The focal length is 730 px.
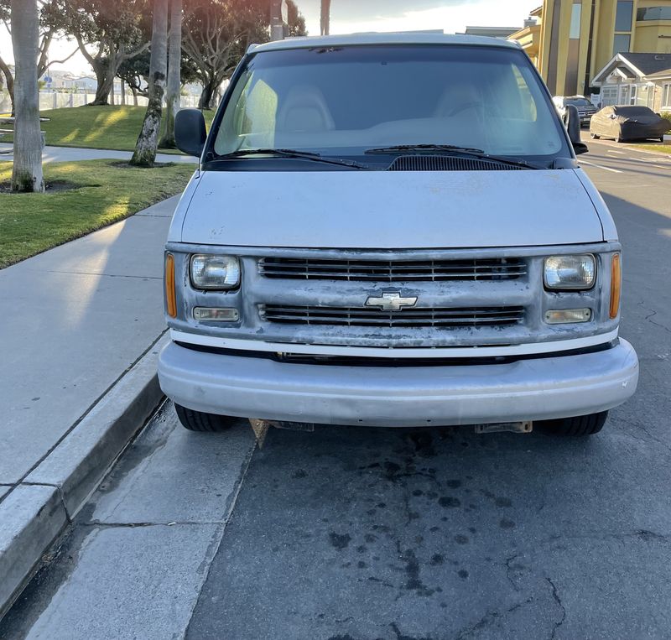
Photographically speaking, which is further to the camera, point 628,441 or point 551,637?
point 628,441

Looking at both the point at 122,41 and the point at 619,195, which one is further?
the point at 122,41

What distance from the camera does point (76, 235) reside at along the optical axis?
8.59 metres

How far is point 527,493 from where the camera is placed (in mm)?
3525

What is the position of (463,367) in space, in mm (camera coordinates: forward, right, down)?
(3236, 568, 212)

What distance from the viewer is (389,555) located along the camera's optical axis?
3.05 m

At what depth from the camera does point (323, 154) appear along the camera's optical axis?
3961mm

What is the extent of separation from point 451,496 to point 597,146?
28.9 meters

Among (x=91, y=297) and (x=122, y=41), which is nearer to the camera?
(x=91, y=297)

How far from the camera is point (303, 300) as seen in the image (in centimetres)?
319

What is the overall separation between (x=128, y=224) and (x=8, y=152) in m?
12.3

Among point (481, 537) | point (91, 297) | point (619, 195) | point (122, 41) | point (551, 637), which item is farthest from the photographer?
point (122, 41)

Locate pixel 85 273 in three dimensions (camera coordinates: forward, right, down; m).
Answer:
(6.95, -2.38, -0.44)

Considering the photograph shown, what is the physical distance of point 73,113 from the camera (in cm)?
3225

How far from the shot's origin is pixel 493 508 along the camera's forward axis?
3396mm

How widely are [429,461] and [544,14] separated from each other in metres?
70.6

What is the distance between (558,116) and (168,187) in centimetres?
975

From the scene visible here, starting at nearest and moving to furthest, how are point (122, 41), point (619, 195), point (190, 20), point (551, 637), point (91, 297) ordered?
1. point (551, 637)
2. point (91, 297)
3. point (619, 195)
4. point (122, 41)
5. point (190, 20)

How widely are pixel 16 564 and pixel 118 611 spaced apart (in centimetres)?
49

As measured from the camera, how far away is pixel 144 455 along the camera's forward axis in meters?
3.96

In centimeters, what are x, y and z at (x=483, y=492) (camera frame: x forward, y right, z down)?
(353, 72, 84)

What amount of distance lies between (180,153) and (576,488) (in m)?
19.1

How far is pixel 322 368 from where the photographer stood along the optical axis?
3244mm
